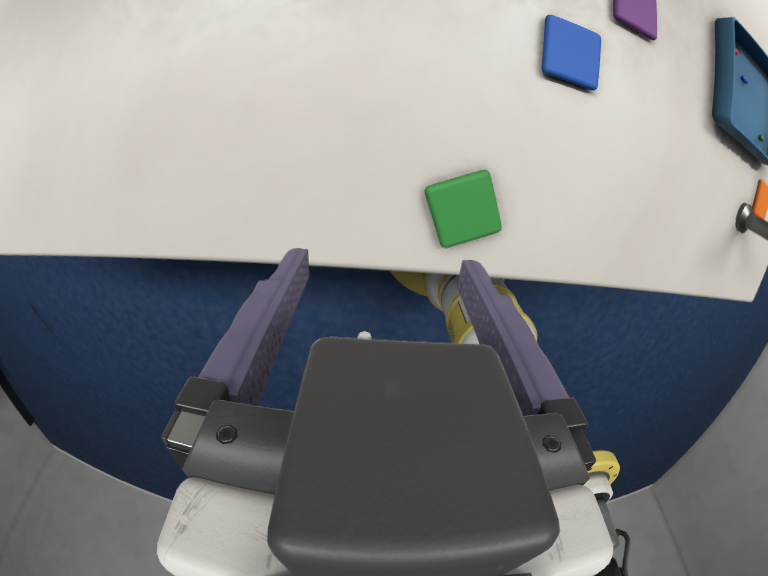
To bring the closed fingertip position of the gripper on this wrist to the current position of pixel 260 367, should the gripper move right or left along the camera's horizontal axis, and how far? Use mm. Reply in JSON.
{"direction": "left", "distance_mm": 40}

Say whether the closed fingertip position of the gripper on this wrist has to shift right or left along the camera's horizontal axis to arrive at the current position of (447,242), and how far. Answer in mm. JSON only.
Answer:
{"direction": "right", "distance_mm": 51}

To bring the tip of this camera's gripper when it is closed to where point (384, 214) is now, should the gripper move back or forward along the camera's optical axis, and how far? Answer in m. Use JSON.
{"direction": "forward", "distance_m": 0.084}

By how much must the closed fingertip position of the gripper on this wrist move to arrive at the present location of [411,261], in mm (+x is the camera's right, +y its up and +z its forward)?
(23, 12, 104)

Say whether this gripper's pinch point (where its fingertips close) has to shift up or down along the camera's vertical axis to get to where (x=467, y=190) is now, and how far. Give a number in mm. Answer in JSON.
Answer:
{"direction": "up", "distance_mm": 64}

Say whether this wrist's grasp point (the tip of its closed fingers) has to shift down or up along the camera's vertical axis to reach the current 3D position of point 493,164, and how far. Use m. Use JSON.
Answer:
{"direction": "up", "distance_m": 0.088}

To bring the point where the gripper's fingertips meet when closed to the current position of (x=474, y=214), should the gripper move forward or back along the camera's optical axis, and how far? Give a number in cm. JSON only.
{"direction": "forward", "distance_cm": 7.3}

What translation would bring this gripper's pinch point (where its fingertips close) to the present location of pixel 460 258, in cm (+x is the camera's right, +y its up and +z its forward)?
(6.6, 1.5, 10.3)

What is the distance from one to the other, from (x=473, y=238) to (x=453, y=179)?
0.052 metres

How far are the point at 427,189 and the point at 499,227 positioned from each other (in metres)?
0.068

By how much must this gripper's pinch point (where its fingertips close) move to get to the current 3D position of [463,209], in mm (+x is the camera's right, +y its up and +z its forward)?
(62, 51, 72)

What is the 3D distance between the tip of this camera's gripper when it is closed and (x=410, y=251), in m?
0.104

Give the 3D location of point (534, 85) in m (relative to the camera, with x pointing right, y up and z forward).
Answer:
(0.119, 0.160, 0.197)

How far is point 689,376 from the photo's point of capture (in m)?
1.539

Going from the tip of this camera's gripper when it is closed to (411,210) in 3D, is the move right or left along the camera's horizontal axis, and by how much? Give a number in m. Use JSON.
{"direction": "right", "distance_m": 0.022}

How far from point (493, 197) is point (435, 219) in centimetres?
5.0

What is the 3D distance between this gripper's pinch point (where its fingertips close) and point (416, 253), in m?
0.106

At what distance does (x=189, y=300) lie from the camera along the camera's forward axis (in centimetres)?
116.7

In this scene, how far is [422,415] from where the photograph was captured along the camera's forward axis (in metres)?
0.038

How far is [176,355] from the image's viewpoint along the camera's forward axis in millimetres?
1323
